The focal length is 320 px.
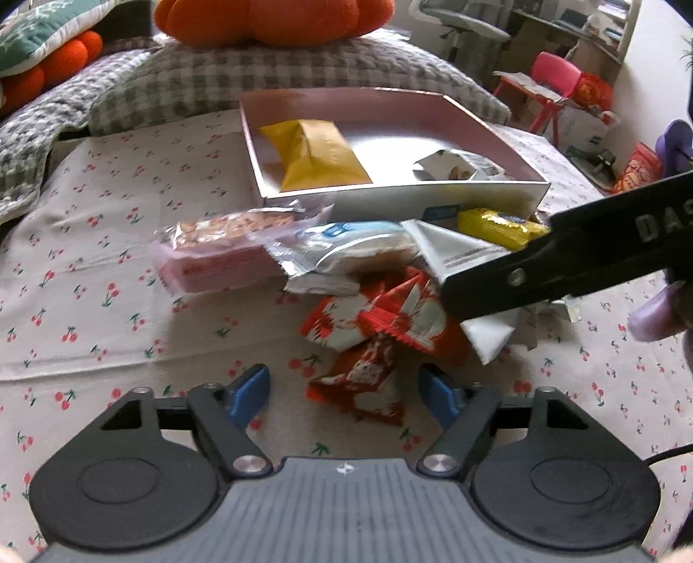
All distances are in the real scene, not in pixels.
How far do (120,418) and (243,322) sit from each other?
0.354 ft

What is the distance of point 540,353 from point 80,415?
0.286m

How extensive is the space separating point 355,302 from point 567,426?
10.5 centimetres

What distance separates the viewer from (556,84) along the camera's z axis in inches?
43.79

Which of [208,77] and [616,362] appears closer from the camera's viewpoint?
[616,362]

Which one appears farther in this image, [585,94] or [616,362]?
[585,94]

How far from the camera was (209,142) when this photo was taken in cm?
28.8

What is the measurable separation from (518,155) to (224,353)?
1.018 ft

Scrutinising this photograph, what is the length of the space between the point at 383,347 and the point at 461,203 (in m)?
0.141

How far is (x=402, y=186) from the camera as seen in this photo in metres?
0.193

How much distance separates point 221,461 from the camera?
6.1 centimetres

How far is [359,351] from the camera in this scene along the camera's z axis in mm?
145

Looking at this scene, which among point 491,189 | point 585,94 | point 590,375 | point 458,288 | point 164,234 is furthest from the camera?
point 585,94

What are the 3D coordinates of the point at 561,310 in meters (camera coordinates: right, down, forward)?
(0.161, 0.012, 0.198)

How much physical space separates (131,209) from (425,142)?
310 millimetres

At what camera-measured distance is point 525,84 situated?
1.118m

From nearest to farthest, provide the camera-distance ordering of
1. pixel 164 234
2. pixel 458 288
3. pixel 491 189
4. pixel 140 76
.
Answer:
pixel 458 288 < pixel 164 234 < pixel 491 189 < pixel 140 76

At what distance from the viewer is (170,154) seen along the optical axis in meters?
0.277

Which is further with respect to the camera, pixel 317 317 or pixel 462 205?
pixel 462 205

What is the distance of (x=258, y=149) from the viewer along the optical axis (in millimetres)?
281

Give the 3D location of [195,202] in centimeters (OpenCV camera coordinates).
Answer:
(-11.9, -7.4, 23.3)

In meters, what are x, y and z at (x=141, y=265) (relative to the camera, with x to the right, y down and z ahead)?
(-0.140, -0.020, 0.192)

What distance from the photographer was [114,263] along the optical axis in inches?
7.45
